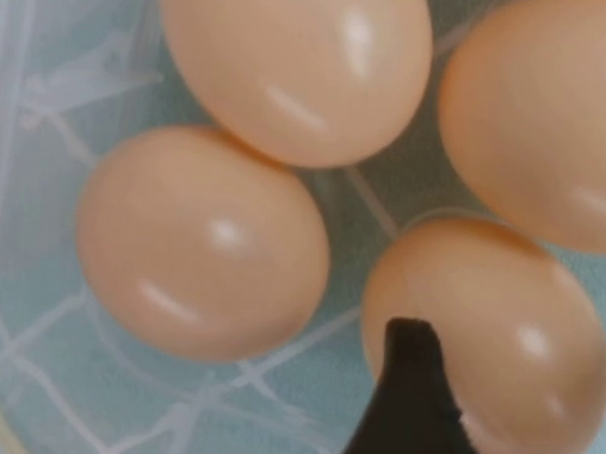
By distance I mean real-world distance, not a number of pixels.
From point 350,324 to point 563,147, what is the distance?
0.078 meters

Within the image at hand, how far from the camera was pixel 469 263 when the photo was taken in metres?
0.127

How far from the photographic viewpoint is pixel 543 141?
10.9 cm

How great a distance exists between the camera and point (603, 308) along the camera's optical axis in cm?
16.2

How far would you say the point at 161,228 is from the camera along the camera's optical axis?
0.404 ft

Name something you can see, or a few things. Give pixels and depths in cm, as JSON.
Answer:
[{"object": "egg", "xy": [489, 347], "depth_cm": 12.4}]

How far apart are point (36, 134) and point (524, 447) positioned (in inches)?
4.93

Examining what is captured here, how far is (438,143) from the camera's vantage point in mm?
154

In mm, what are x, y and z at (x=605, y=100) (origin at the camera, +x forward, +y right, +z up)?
(106, 45, 19)

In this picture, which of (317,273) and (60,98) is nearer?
(317,273)

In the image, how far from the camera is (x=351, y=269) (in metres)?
0.167

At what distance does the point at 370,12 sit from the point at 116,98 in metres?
0.079

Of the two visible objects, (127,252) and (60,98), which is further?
(60,98)

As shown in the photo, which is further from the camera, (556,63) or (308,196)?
(308,196)

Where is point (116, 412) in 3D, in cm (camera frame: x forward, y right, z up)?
(19.1, -4.8, -4.8)

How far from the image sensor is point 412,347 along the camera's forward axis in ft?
0.337

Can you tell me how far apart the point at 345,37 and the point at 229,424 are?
4.53 inches

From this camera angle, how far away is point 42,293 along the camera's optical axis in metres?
0.184
